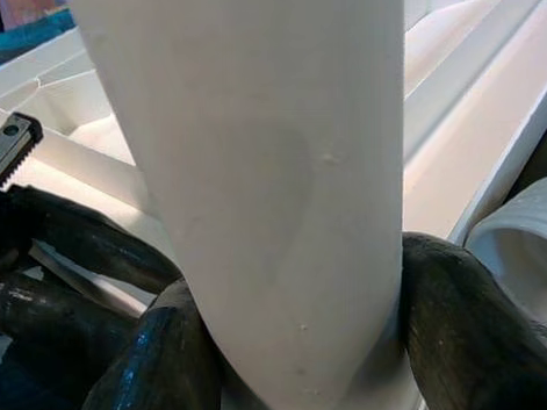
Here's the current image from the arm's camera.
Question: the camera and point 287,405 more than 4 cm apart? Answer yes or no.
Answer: Yes.

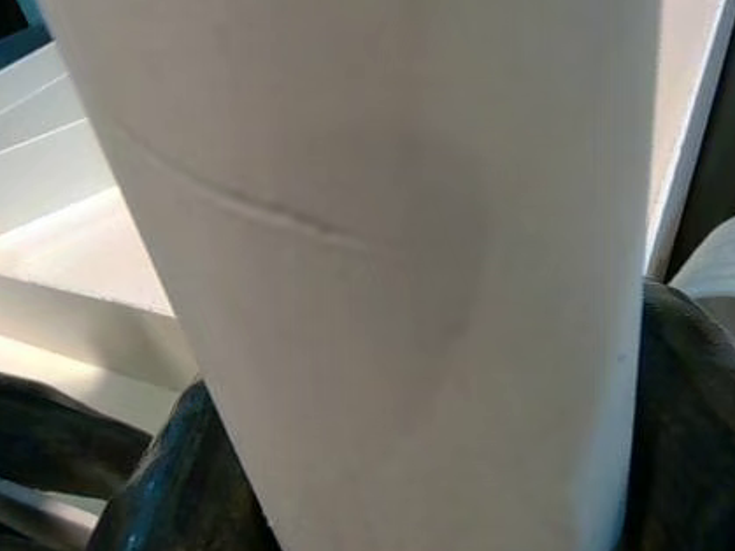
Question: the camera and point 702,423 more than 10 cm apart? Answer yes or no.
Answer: No.

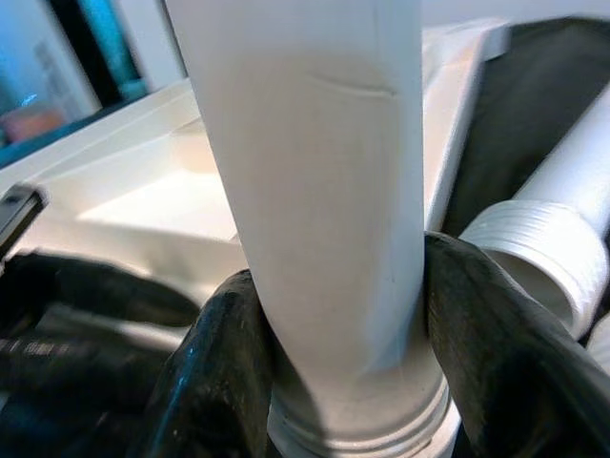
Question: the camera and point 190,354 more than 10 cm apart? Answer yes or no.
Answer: No.

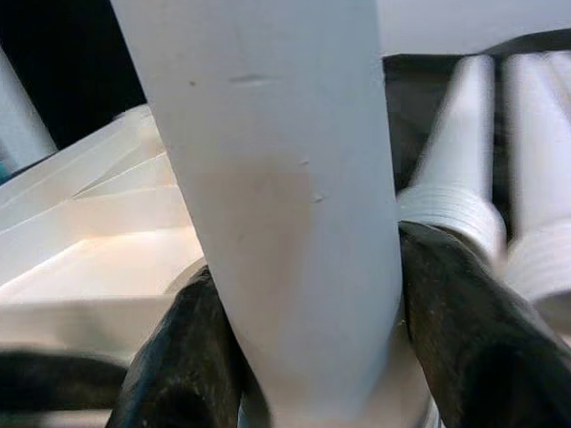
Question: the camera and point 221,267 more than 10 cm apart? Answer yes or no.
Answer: No.

